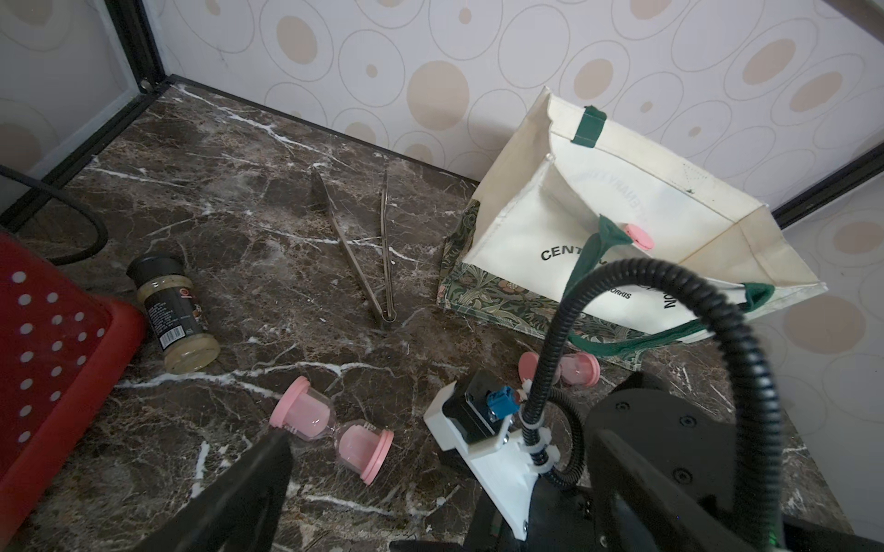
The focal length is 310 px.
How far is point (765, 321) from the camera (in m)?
0.66
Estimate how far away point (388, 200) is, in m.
0.49
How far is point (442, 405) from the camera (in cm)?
19.7
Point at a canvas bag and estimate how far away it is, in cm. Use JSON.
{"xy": [550, 228], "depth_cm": 31.1}
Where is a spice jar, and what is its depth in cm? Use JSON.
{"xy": [176, 319], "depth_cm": 26.9}
